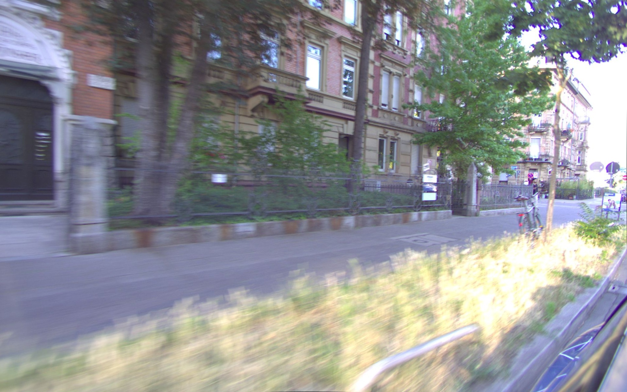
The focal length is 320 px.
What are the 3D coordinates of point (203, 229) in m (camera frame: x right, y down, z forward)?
(-1.92, 0.65, 5.88)

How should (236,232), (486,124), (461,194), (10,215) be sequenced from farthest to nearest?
(486,124), (461,194), (10,215), (236,232)

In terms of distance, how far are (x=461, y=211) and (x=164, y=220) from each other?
38.2 ft

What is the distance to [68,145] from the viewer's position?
329 inches

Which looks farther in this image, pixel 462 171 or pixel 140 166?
pixel 462 171

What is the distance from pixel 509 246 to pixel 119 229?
6982mm

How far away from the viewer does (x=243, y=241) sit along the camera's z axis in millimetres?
6022

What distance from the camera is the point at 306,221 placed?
7393mm

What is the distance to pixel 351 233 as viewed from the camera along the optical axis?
293 inches

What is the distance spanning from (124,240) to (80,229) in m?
0.61

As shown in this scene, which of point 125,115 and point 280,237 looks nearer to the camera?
point 280,237

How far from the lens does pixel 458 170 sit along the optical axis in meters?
15.0

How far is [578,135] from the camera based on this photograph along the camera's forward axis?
51.1 metres

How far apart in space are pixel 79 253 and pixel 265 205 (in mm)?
3546

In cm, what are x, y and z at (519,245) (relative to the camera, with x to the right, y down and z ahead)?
(405, 98, 627)

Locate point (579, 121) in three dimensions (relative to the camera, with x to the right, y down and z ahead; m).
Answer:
(43.27, -10.89, 51.84)

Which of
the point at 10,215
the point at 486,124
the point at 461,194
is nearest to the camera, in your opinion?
the point at 10,215

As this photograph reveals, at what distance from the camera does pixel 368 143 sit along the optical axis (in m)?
17.3

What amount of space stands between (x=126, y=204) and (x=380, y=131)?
46.9 feet

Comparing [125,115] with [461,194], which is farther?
[461,194]

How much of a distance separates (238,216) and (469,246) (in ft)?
15.1

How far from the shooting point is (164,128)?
20.5 ft

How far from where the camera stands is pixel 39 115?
838cm
